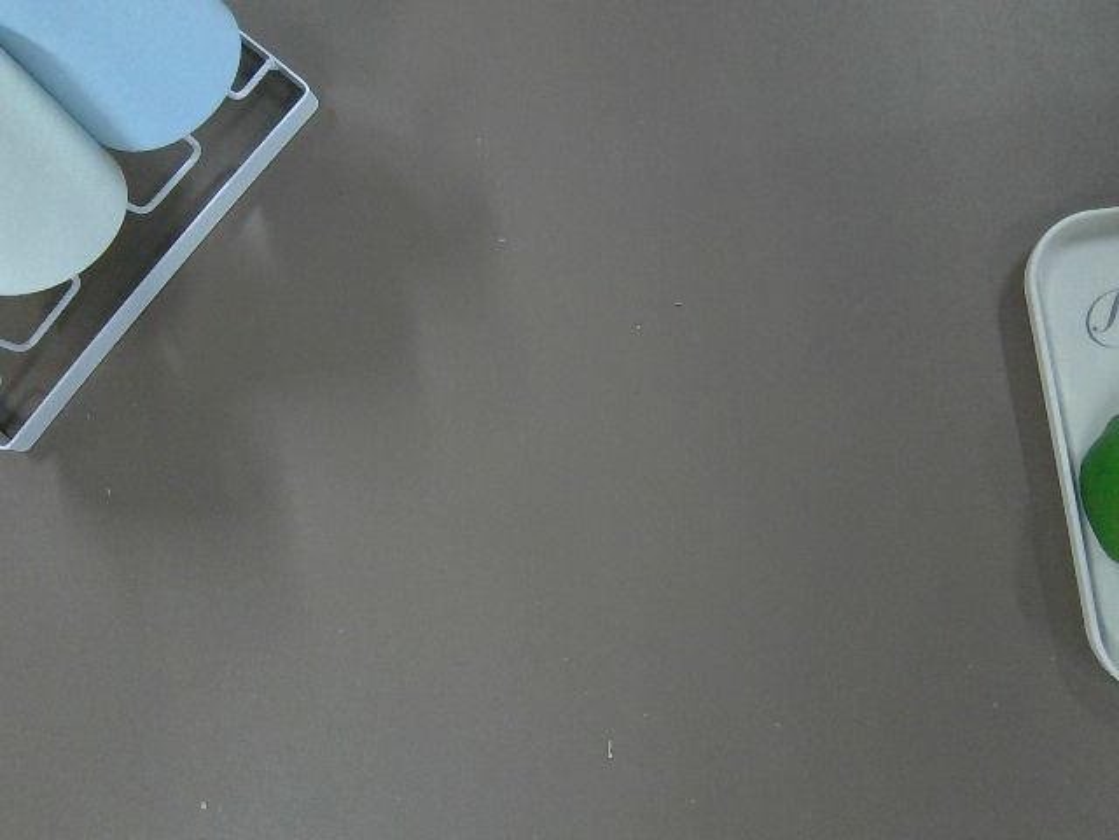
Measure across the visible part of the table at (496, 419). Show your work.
Actual size ≈ 46.4 cm
Opposite edges: (62, 419), (1044, 419)
Size in pixels = 1044 - 62 = 982 px
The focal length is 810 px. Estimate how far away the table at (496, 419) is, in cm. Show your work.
Distance from the camera = focal length · actual size / size in pixels = 810 · 46.4 / 982 = 38.3 cm
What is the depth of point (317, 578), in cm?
38.0
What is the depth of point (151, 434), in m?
0.390
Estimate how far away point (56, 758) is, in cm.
37.6
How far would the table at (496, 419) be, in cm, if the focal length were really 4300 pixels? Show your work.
Distance from the camera = focal length · actual size / size in pixels = 4300 · 46.4 / 982 = 203.2 cm
